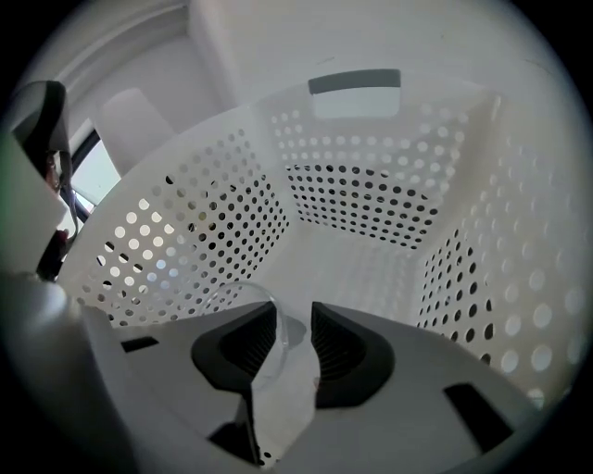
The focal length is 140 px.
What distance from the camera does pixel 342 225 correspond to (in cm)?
27.4

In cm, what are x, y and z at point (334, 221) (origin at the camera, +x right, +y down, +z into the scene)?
(7.5, -2.9, 27.9)

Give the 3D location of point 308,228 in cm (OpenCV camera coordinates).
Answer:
(2.5, -1.7, 32.0)

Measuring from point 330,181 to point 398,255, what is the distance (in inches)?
7.39

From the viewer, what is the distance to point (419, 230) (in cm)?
18.6

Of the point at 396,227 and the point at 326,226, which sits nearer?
the point at 396,227

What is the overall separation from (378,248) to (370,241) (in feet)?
0.072

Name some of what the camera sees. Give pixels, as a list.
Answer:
- basket (351,186)
- clear cup (256,300)

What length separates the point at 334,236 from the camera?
0.953ft

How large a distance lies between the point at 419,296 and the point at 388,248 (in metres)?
0.104

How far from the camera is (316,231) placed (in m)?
0.309

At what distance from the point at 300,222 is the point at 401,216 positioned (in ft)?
0.684

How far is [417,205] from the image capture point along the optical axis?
0.164 m

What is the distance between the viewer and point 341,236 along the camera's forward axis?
286mm

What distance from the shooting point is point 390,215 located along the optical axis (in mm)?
202

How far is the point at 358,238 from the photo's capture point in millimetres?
272
